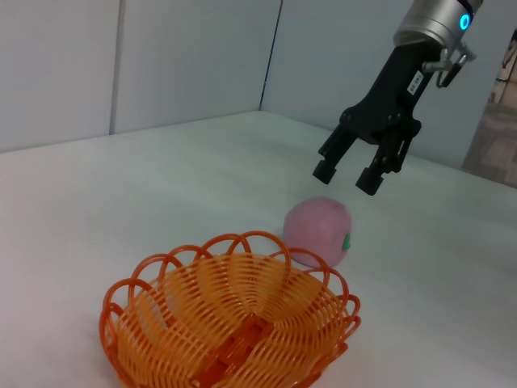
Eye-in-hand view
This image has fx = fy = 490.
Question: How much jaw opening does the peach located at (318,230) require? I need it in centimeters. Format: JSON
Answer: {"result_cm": 5.6}

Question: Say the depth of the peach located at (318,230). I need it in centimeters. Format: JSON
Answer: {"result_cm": 39.4}

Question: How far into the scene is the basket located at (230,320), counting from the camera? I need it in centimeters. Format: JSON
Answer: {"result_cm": 30.3}

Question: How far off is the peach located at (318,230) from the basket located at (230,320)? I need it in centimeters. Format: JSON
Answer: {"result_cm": 12.2}

